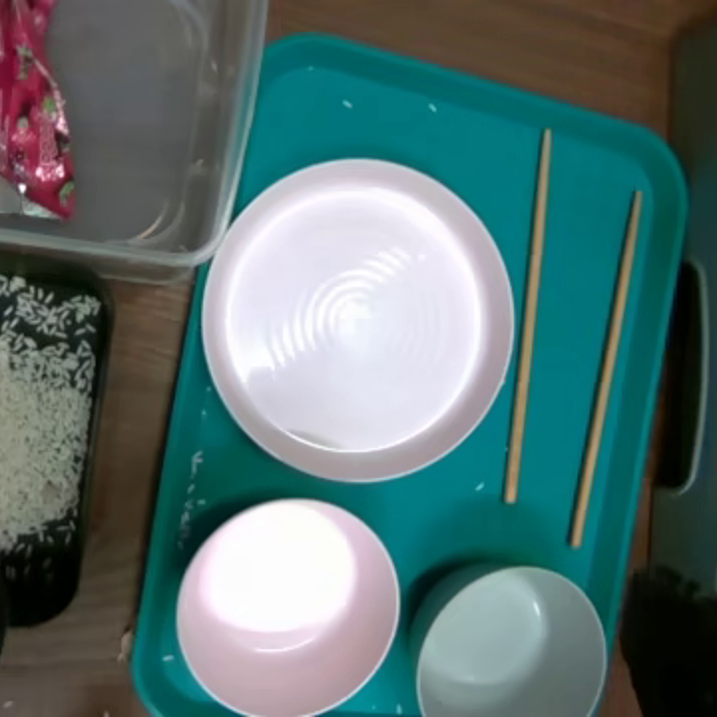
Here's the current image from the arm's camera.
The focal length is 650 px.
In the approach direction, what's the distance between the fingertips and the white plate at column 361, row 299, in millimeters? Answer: 296
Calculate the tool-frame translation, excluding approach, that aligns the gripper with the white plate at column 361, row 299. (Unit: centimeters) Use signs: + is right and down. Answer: (+2.6, +6.6)
